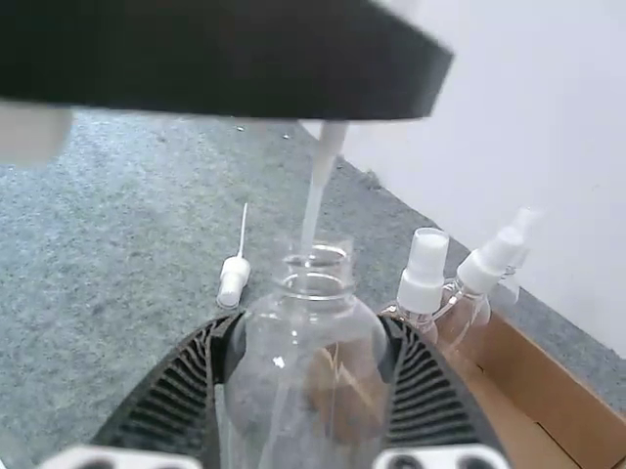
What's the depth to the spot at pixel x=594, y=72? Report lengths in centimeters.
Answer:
40 cm
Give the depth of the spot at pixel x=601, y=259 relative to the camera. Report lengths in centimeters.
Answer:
43 cm
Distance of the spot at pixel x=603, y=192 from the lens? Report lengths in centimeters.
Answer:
42 cm
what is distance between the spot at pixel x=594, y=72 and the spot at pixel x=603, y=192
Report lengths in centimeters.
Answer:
11 cm
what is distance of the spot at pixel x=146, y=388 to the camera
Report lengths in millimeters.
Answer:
89 mm
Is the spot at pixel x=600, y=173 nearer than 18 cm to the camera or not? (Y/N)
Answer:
N
